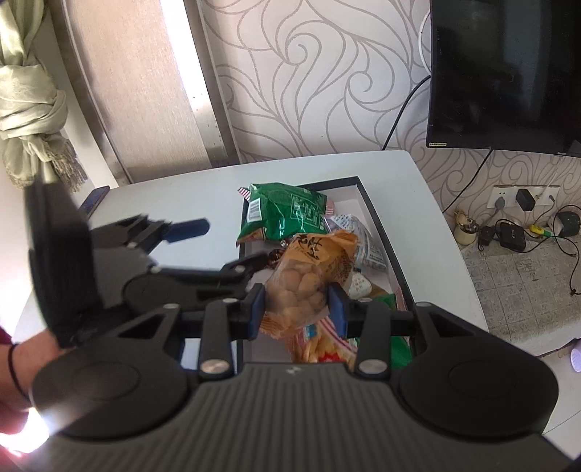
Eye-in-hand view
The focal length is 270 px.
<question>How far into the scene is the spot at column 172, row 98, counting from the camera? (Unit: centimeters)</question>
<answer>51.4 cm</answer>
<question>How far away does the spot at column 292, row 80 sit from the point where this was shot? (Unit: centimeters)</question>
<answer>52.9 cm</answer>
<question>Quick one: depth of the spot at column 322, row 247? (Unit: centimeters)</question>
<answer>12.7 cm</answer>
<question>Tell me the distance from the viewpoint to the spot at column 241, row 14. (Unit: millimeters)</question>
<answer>423 mm</answer>
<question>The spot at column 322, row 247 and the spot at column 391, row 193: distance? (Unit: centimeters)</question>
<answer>33.0 cm</answer>
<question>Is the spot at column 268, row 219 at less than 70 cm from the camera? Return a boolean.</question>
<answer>true</answer>
